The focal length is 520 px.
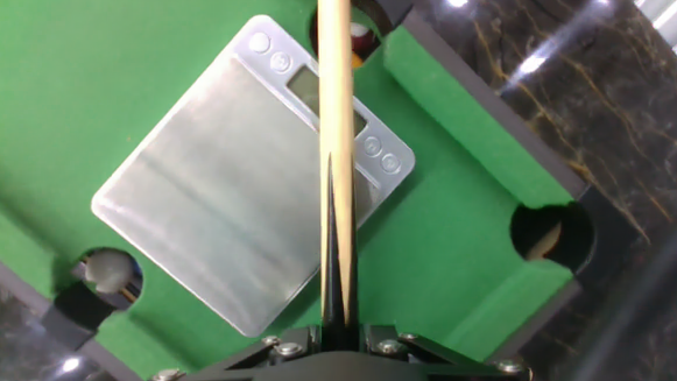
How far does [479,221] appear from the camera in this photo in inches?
10.76

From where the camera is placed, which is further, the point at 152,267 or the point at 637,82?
the point at 637,82

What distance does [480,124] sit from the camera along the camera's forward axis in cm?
25.1

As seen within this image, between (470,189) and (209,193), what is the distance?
0.13 meters

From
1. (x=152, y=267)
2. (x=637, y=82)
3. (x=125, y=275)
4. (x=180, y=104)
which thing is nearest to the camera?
(x=180, y=104)

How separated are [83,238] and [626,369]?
339 millimetres

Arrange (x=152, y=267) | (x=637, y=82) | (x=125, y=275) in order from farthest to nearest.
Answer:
(x=637, y=82) > (x=125, y=275) > (x=152, y=267)

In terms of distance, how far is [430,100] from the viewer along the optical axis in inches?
9.86

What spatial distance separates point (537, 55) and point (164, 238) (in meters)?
0.24

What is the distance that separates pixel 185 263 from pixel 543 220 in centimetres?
18.7

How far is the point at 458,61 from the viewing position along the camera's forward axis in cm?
24.8

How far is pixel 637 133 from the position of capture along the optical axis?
0.33 metres

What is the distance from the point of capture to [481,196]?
0.27 m

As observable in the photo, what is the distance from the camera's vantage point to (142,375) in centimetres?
26.3

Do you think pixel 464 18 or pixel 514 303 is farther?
pixel 464 18

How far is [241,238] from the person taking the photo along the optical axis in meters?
0.26

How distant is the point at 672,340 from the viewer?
0.34 m

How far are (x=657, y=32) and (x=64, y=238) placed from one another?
1.169ft

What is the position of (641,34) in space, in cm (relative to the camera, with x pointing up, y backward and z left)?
(9.5, -31.8, -18.5)

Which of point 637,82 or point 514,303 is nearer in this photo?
point 514,303

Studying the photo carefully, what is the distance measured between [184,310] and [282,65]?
133mm

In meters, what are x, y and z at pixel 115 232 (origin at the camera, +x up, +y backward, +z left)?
(-0.021, -0.268, 0.112)

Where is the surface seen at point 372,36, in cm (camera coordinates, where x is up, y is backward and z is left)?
(8.1, -27.7, -1.8)
